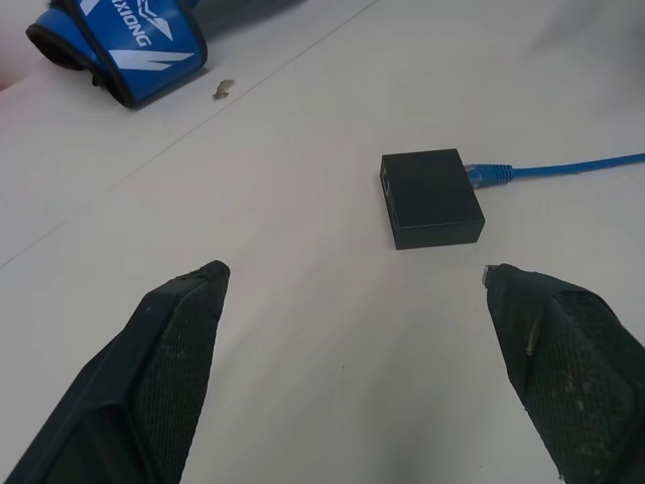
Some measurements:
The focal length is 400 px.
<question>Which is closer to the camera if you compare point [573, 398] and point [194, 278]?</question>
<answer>Point [573, 398].</answer>
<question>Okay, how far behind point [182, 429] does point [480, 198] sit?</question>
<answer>Close to 0.164 meters.</answer>
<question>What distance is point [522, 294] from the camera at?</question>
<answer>Point [522, 294] sits about 0.083 meters away.</answer>
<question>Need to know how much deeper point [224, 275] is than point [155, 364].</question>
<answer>0.037 meters, approximately.</answer>
